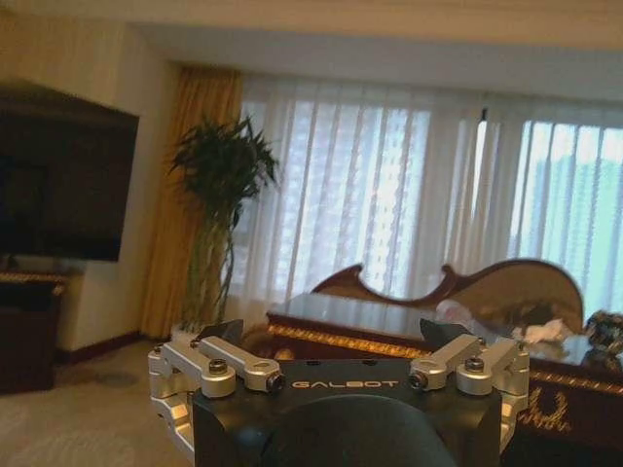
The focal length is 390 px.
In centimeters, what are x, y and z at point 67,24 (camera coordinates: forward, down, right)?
(243.2, -136.7, -157.0)

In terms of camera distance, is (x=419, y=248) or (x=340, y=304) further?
(x=419, y=248)

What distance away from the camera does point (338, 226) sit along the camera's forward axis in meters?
3.007

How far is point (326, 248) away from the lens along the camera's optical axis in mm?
3014

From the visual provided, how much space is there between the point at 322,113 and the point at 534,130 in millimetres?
1613

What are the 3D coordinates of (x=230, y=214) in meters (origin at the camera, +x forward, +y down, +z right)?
(2.442, -0.148, -0.524)

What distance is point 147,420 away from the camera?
1.835 meters

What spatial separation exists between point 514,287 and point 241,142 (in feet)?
5.965

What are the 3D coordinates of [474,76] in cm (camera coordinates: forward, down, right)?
(246.2, -104.9, 105.5)

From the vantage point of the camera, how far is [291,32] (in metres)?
2.245

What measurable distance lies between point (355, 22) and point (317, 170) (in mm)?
1149

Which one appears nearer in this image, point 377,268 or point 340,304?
point 340,304

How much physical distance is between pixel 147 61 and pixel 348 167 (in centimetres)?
162.3

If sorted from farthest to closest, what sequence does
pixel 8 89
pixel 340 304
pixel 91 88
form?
pixel 91 88 → pixel 8 89 → pixel 340 304

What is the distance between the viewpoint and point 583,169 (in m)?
2.766

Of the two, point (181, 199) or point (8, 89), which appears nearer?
point (8, 89)

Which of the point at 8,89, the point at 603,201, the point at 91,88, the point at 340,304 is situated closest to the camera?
the point at 340,304

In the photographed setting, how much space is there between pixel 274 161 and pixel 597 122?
2.378 m

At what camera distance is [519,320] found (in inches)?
78.67

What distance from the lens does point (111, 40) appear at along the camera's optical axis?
2381 mm

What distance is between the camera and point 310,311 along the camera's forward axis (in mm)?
920

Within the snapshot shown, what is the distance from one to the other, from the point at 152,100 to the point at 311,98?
1197 millimetres

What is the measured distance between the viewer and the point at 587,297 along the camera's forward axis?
270.1cm
